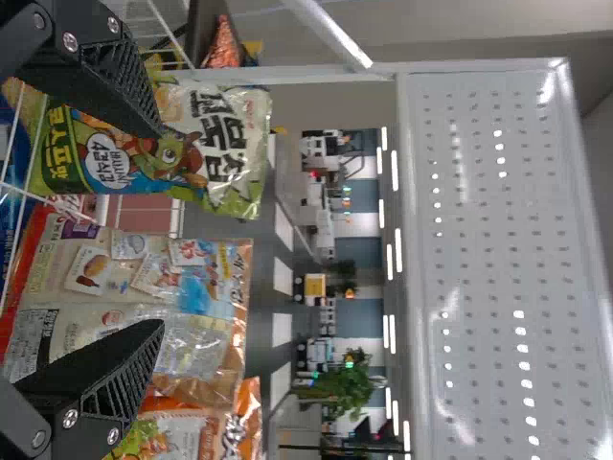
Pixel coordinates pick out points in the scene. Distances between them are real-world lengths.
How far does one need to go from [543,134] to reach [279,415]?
6047 millimetres

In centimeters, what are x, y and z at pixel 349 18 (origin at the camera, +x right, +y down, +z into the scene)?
(18.1, -99.1, 177.2)

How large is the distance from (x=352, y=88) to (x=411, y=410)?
1927 mm

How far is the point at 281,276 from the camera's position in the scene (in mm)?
6154

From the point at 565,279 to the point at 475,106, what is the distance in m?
0.204

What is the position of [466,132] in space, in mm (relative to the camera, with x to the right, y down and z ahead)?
(170, -104, 410)

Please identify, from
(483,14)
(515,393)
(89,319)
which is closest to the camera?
(89,319)

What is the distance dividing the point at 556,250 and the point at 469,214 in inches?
3.58

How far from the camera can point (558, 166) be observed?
1.299 ft

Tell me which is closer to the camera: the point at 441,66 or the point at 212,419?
the point at 212,419

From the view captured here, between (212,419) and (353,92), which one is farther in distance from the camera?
(353,92)

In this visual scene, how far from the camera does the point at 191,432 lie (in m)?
0.326

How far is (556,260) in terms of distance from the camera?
374 millimetres

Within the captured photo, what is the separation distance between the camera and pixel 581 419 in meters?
0.342

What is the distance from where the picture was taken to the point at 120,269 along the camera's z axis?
31.4 cm

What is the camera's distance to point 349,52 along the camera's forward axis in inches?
15.84

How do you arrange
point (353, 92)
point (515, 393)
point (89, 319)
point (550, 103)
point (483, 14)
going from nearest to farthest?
1. point (89, 319)
2. point (515, 393)
3. point (550, 103)
4. point (483, 14)
5. point (353, 92)

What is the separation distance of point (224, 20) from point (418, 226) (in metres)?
1.289

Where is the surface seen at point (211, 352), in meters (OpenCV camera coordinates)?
(-0.088, 0.111, 0.334)

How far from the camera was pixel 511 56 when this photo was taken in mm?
1811

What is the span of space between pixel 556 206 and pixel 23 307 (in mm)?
496

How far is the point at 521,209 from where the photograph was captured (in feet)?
1.270

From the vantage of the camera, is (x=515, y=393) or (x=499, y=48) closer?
(x=515, y=393)
